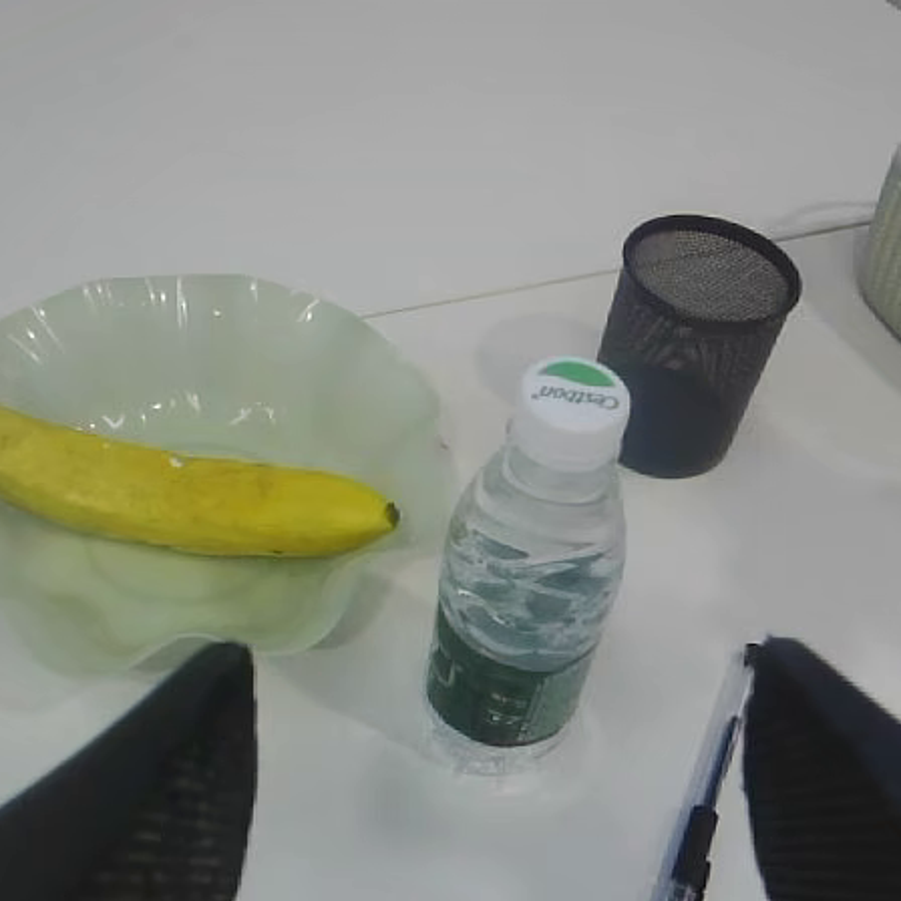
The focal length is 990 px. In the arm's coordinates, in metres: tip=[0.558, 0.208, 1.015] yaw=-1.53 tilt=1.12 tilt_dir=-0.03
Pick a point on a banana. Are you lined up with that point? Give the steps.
Banana: at (121, 483)
Spot straight below the gripper: below the image
Error right in the image ≈ -0.120 m
Error up in the image ≈ 0.207 m
Image right, in the arm's axes = (cos(yaw), sin(yaw)) = (cos(-1.53), sin(-1.53)) = (0.041, -0.999)
Image up, in the arm's axes = (-sin(yaw), cos(yaw)) = (0.999, 0.041)
Move = error right × image right + error up × image up = -0.120 × (0.041, -0.999) + 0.207 × (0.999, 0.041) = (0.202, 0.128) m
Goal = tip + move = (0.558, 0.208) + (0.202, 0.128) = (0.760, 0.336) m
Length of the move = √(0.202² + 0.128²) = 0.239 m
Lined up (within 0.02 m)? 0.239 ≥ 0.02, so no
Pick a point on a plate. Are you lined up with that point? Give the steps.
Plate: at (161, 361)
Spot straight below the gripper: below the image
Error right in the image ≈ -0.124 m
Error up in the image ≈ 0.293 m
Image right, in the arm's axes = (cos(yaw), sin(yaw)) = (cos(-1.53), sin(-1.53)) = (0.041, -0.999)
Image up, in the arm's axes = (-sin(yaw), cos(yaw)) = (0.999, 0.041)
Move = error right × image right + error up × image up = -0.124 × (0.041, -0.999) + 0.293 × (0.999, 0.041) = (0.288, 0.136) m
Goal = tip + move = (0.558, 0.208) + (0.288, 0.136) = (0.846, 0.344) m
Length of the move = √(0.288² + 0.136²) = 0.318 m
Lined up (within 0.02 m)? 0.318 ≥ 0.02, so no
